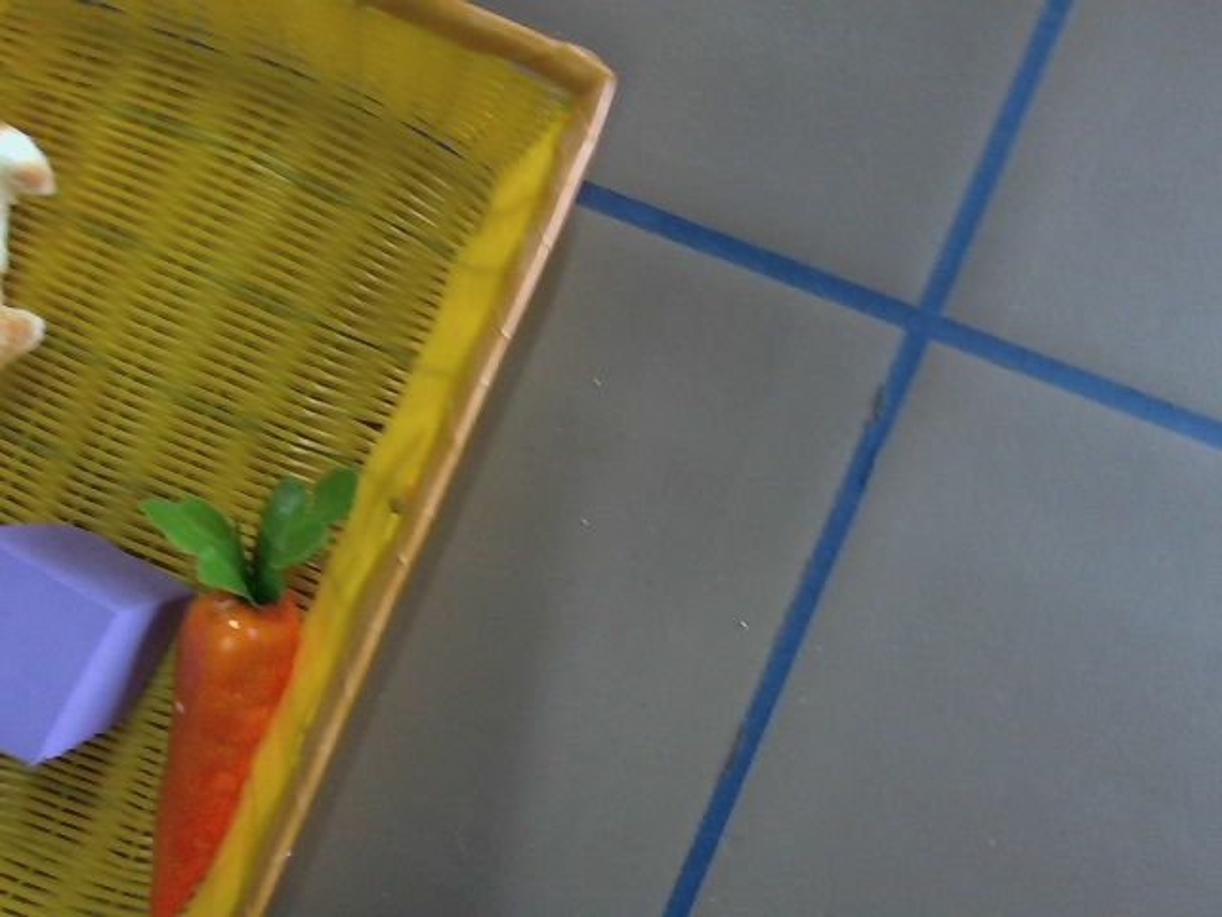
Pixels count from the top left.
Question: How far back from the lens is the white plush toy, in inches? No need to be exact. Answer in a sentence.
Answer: The camera is 13 in from the white plush toy.

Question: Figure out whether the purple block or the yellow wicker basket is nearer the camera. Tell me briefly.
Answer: the purple block

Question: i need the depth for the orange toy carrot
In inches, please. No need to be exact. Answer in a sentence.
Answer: It's about 12 in away.

